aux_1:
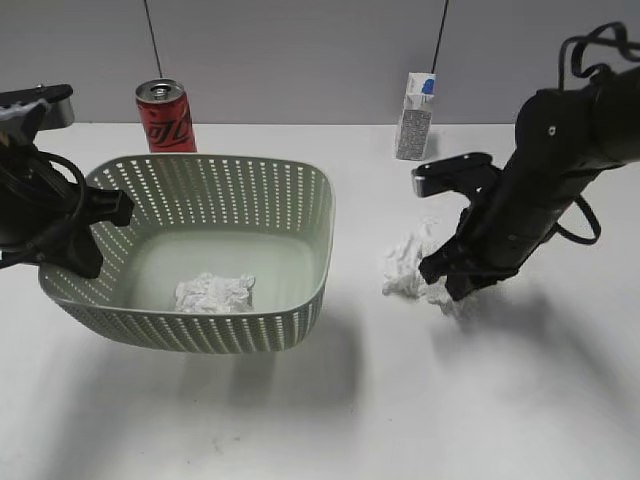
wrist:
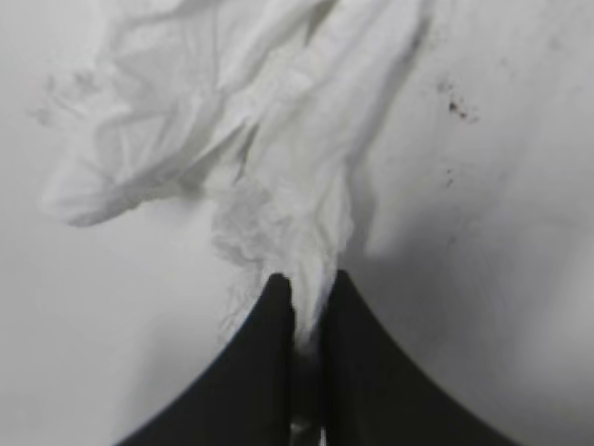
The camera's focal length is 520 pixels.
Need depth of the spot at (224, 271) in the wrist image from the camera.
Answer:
12.9 cm
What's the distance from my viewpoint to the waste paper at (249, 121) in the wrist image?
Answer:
11.5 cm
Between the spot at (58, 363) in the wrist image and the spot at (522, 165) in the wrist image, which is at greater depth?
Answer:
The spot at (58, 363) in the wrist image
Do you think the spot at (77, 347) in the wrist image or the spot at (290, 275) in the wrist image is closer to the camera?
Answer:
The spot at (290, 275) in the wrist image
